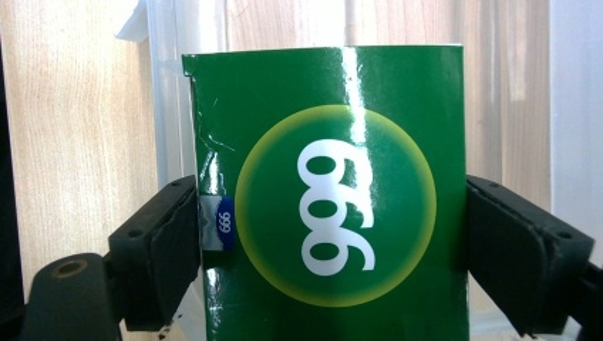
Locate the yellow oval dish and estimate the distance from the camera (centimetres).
not in the image

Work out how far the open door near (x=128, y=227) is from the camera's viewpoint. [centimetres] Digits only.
not in frame

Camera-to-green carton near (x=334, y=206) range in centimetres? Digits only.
8

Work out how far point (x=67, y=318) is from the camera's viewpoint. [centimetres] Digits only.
5

